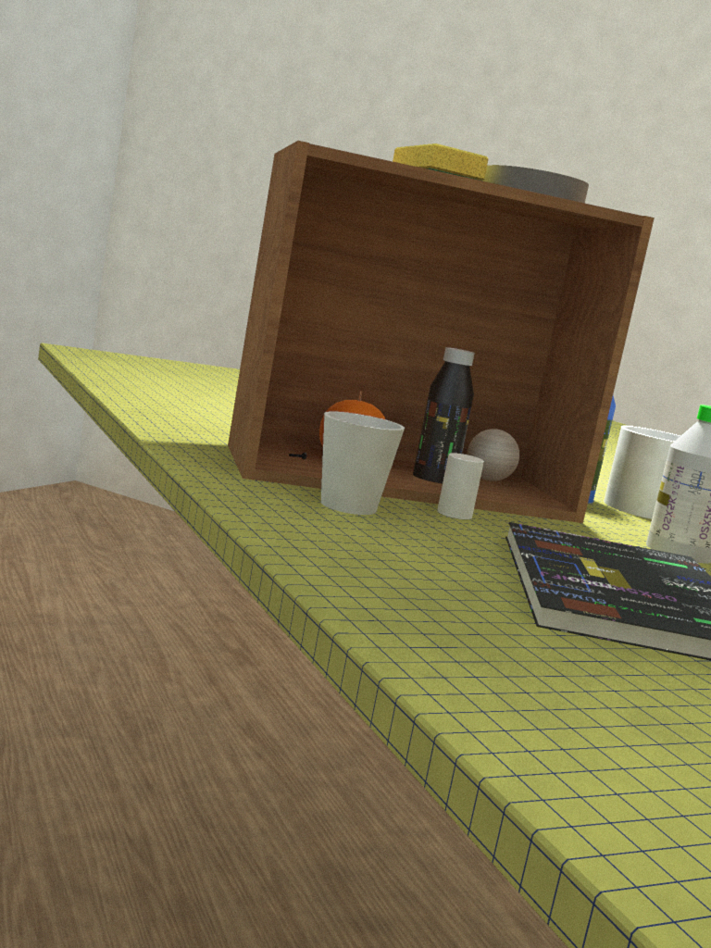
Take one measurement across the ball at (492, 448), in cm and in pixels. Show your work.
Physical size ~ 5.6 cm
Opposite edges: (482, 431), (508, 476)
Apparent size = sqrt((508 - 482)**2 + (476 - 431)**2) = 52 px
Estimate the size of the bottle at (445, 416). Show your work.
Physical size ~ 13.6 cm
Opposite edges: (433, 482), (459, 350)
Apparent size = sqrt((459 - 433)**2 + (482 - 350)**2) = 135 px
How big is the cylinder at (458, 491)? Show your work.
Physical size ~ 6.0 cm
Opposite edges: (453, 518), (467, 454)
Apparent size = sqrt((467 - 453)**2 + (518 - 454)**2) = 66 px
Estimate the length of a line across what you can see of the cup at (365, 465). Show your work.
Physical size ~ 5.8 cm
Opposite edges: (323, 457), (389, 470)
Apparent size = sqrt((389 - 323)**2 + (470 - 457)**2) = 67 px
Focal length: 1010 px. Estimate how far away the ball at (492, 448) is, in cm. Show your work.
Distance = focal length * physical size / apparent size = 1010 * 5.6 / 52 = 108.8 cm
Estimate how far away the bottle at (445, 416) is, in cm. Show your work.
Distance = focal length * physical size / apparent size = 1010 * 13.6 / 135 = 101.7 cm
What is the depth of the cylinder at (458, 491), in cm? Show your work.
Distance = focal length * physical size / apparent size = 1010 * 6.0 / 66 = 91.8 cm
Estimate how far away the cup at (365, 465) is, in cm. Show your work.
Distance = focal length * physical size / apparent size = 1010 * 5.8 / 67 = 87.4 cm
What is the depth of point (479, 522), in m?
0.936
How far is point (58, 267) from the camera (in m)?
3.993
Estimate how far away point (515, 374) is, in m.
1.132
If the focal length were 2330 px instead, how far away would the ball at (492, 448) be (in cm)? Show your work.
Distance = focal length * physical size / apparent size = 2330 * 5.6 / 52 = 250.9 cm
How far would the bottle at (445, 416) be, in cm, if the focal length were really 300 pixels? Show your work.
Distance = focal length * physical size / apparent size = 300 * 13.6 / 135 = 30.2 cm
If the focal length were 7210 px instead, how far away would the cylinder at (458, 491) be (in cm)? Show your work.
Distance = focal length * physical size / apparent size = 7210 * 6.0 / 66 = 655.5 cm
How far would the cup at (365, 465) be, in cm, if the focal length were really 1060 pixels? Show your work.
Distance = focal length * physical size / apparent size = 1060 * 5.8 / 67 = 91.8 cm
